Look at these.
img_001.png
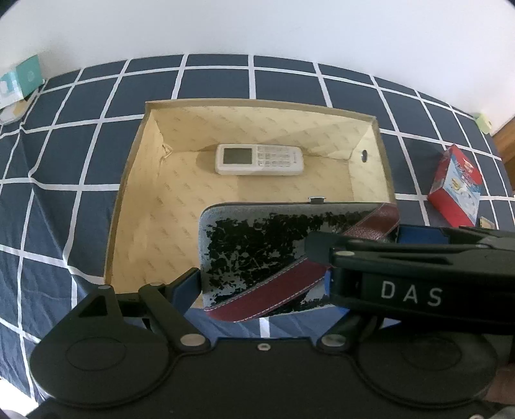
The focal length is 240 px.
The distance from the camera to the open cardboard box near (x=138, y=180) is 24.8 cm.
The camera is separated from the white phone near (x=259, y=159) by 33.2 cm.
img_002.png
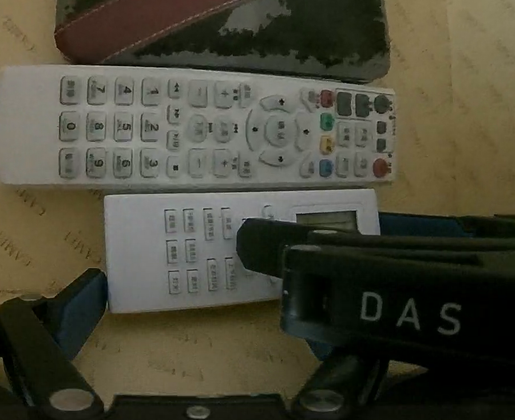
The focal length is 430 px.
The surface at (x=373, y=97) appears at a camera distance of 17.9 cm.
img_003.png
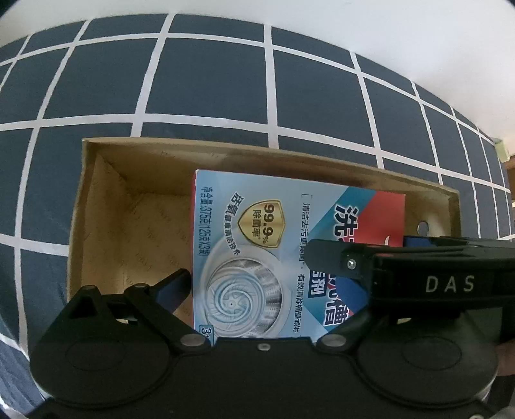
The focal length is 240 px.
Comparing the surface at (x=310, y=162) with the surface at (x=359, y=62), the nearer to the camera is the surface at (x=310, y=162).
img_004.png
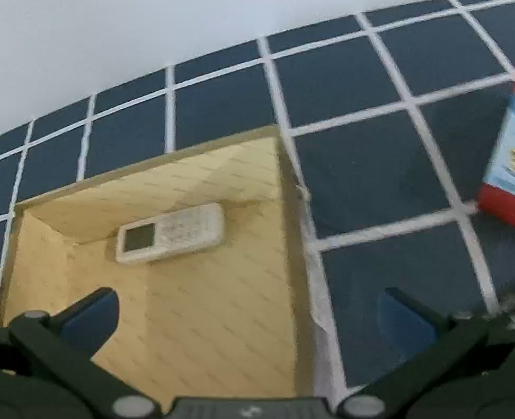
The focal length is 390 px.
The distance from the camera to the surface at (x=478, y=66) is 41.0 cm.
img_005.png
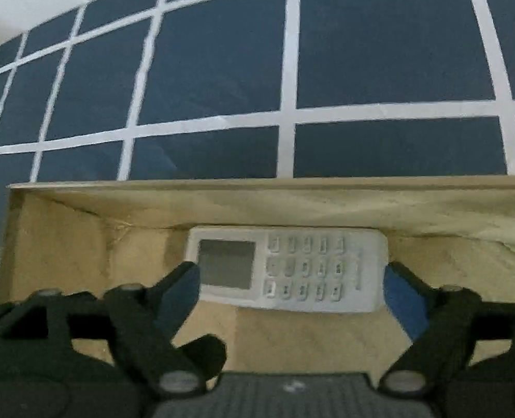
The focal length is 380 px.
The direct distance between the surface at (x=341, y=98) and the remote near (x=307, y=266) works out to 11.7 cm.
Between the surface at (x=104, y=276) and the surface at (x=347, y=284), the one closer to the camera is the surface at (x=347, y=284).
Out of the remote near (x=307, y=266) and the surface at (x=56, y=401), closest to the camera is the surface at (x=56, y=401).
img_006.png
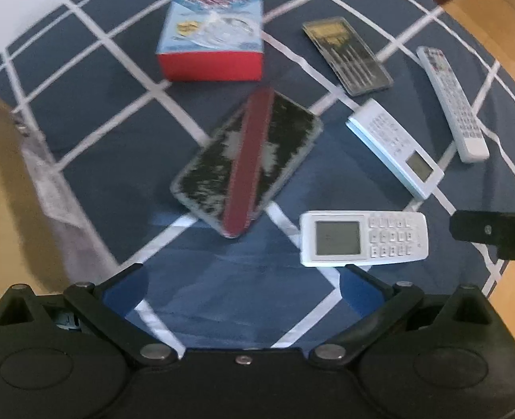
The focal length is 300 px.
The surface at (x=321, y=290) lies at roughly 25.7 cm from the camera.
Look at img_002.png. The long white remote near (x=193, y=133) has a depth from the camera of 15.3 cm.
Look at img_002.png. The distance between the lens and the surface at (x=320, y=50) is 17.0 cm.
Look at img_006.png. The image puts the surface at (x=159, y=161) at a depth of 28.3 cm.
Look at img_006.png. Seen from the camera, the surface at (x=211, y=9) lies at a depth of 27.6 cm.
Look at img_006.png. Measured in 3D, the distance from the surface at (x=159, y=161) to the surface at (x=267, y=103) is 12.4 cm.
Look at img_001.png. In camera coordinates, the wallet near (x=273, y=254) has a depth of 13.3 cm.
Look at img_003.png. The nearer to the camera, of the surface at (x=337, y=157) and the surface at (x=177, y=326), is the surface at (x=177, y=326).
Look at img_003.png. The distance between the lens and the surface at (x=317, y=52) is 29.5 cm.
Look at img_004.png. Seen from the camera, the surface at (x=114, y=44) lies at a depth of 53.1 cm.
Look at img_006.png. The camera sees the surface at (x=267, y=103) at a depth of 28.0 cm.
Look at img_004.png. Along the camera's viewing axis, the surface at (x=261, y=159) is 35.5 cm out.
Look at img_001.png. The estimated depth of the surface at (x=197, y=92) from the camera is 40.0 cm.
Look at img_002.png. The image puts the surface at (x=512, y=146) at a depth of 19.9 cm.
